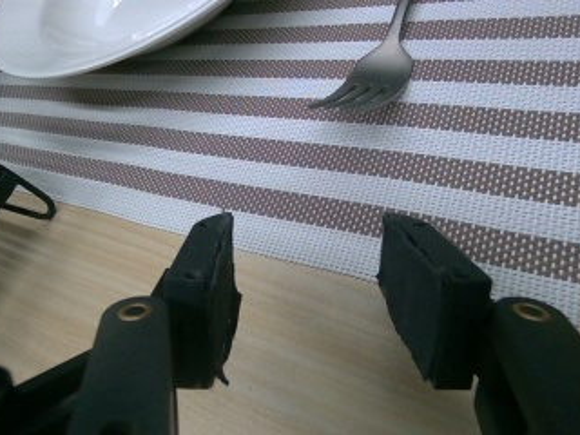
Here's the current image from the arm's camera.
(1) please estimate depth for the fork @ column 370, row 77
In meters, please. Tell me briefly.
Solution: Somewhere near 0.155 m.
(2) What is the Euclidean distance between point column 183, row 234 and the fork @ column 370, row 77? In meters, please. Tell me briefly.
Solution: Estimated: 0.095 m.
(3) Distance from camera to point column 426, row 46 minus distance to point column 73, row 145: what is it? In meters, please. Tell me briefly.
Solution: -0.041 m.
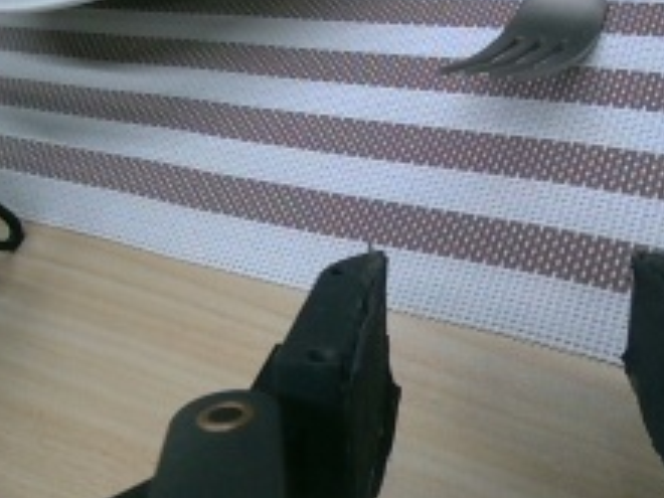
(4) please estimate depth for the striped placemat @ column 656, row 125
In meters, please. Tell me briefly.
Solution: Somewhere near 0.137 m.
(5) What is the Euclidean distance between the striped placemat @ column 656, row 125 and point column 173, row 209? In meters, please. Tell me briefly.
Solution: Estimated: 0.124 m.
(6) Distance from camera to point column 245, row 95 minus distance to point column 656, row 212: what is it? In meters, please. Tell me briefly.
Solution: 0.069 m.
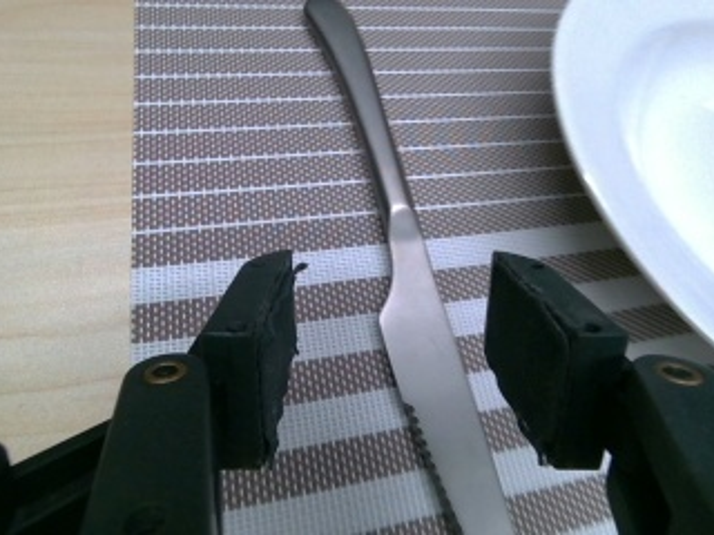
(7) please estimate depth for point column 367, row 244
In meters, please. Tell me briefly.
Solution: Somewhere near 0.155 m.
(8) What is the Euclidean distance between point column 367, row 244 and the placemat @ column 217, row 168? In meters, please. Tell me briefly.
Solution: Estimated: 0.055 m.
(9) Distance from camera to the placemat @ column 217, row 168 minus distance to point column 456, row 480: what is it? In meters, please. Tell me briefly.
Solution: 0.029 m.
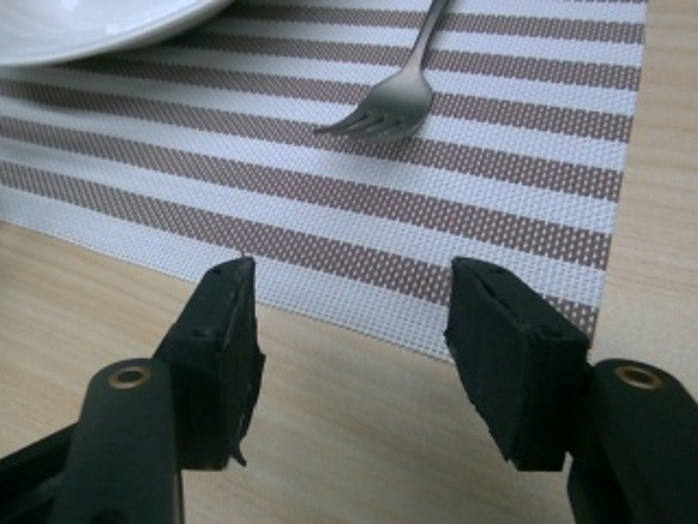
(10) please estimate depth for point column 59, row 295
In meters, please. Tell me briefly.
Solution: Somewhere near 0.150 m.
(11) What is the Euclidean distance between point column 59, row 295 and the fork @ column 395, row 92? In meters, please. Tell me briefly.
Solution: Estimated: 0.135 m.
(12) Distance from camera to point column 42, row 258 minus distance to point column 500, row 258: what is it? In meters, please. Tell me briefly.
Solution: 0.023 m.
